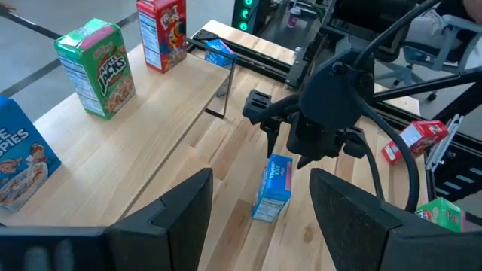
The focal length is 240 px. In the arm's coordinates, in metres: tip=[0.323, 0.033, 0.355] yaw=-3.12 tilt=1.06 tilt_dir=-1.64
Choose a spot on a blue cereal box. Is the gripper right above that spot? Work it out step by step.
Blue cereal box: at (28, 160)
Spot straight below the gripper: below the picture
Gap right in the picture ≈ -0.228 m
Gap up in the picture ≈ 0.101 m
Picture right, in the arm's axes = (cos(yaw), sin(yaw)) = (cos(-3.12), sin(-3.12)) = (-1.000, -0.022)
Picture up, in the arm's axes = (-sin(yaw), cos(yaw)) = (0.022, -1.000)
Move = gap right × picture right + gap up × picture up = -0.228 × (-1.000, -0.022) + 0.101 × (0.022, -1.000) = (0.230, -0.096) m
New position = tip + move = (0.323, 0.033) + (0.230, -0.096) = (0.553, -0.063) m
Distance to move = √(0.230² + (-0.096)²) = 0.249 m
Lined up (within 0.02 m)? 0.249 ≥ 0.02, so no
